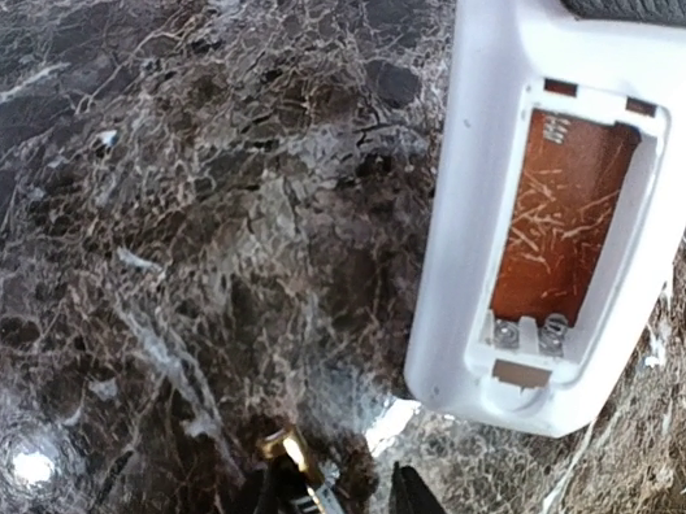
depth of the surface at <647, 85>: 5.2 centimeters
camera range to the surface at <217, 317>: 9.9 centimeters
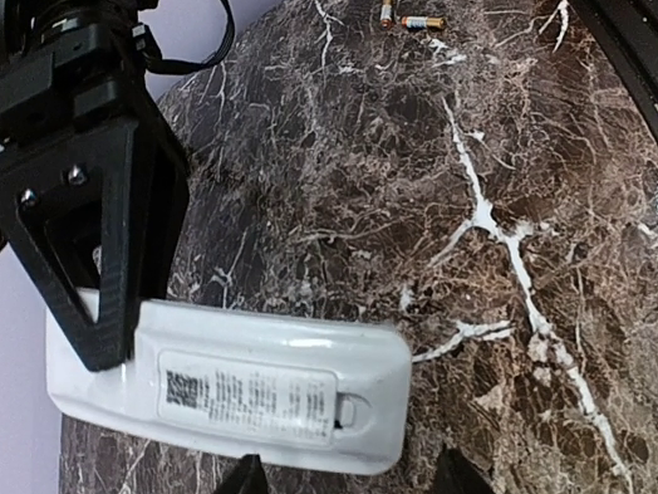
depth of the surface at <425, 216>: 26.4 centimeters
camera range to the surface at <104, 319>: 12.2 centimeters
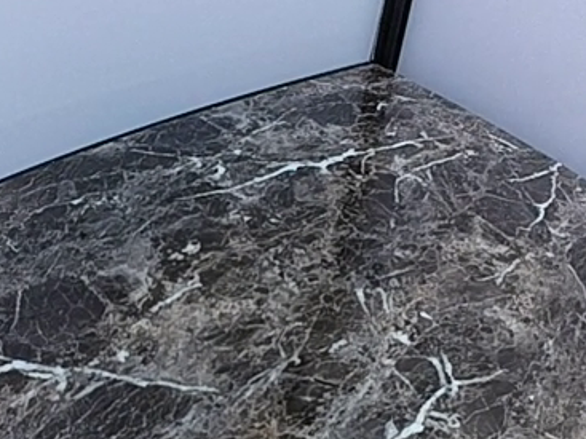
depth of the surface at <122, 289>: 35.8 centimeters
camera range to the surface at <308, 415>: 30.2 centimeters
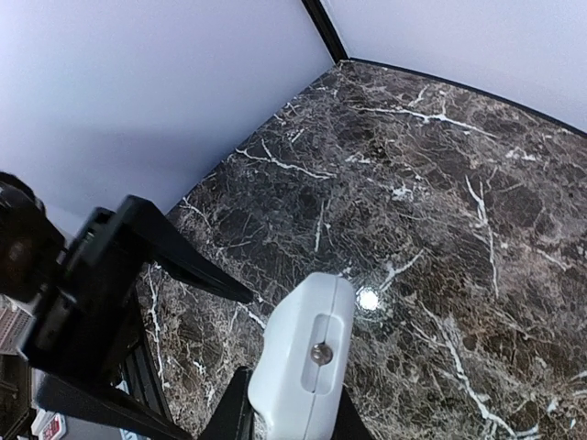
depth of the surface at <474, 220>: 33.3 centimeters
camera range to the surface at <79, 269>: 13.8 centimeters
